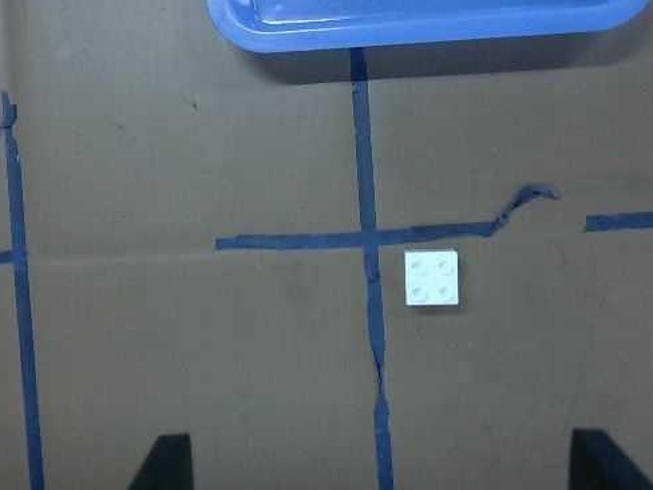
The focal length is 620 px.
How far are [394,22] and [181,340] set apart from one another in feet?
0.809

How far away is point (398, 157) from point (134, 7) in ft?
0.664

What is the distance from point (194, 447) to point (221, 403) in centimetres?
3.6

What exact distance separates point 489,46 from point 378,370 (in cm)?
21.9

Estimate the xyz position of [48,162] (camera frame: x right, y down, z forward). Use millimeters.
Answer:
(-189, -56, 423)

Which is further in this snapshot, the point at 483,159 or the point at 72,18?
the point at 72,18

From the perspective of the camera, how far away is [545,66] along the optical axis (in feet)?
1.246

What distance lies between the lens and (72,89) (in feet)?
1.368

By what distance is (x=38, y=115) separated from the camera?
1.382 feet

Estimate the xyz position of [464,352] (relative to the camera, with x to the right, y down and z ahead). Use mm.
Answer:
(89, 69, 398)

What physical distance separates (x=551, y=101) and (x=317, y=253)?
17.7 cm

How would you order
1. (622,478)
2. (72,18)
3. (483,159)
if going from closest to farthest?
(622,478) → (483,159) → (72,18)

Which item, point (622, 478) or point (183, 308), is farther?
point (183, 308)

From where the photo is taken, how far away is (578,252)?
1.265ft

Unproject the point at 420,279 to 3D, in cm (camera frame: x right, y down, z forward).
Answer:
(5.8, 2.1, 37.9)

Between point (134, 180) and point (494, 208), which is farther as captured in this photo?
point (134, 180)

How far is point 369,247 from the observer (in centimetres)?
40.1

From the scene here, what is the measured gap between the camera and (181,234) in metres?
0.415

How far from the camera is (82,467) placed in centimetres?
43.4

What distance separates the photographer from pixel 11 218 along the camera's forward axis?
16.87 inches

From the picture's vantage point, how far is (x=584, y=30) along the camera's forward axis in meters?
0.347

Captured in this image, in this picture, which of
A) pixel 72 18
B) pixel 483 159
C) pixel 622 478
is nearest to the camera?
pixel 622 478

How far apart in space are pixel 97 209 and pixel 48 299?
0.233 ft
